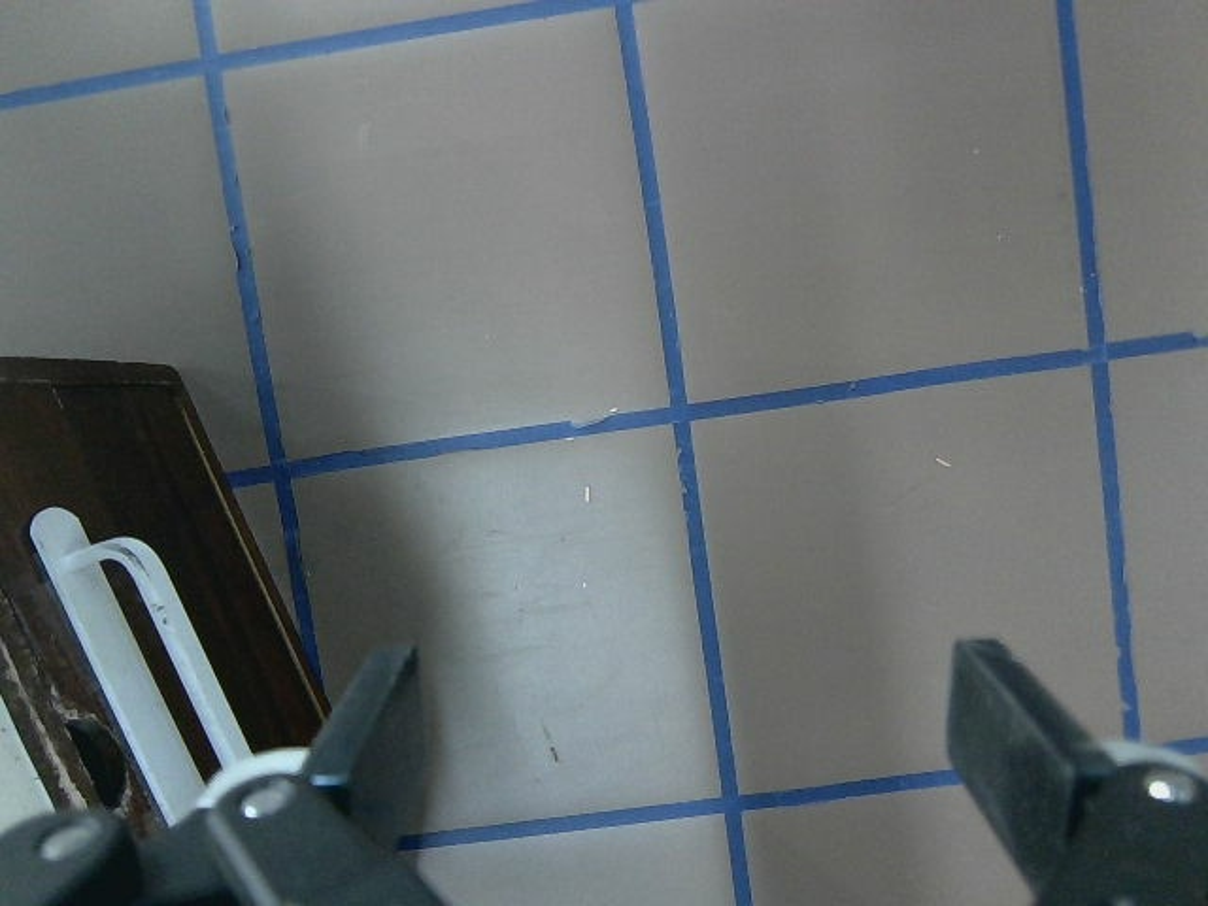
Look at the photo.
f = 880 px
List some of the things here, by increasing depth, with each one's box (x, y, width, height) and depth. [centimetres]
1. white plastic handle: [30, 508, 219, 315], 35.1 cm
2. brown wooden box: [0, 359, 328, 473], 43.1 cm

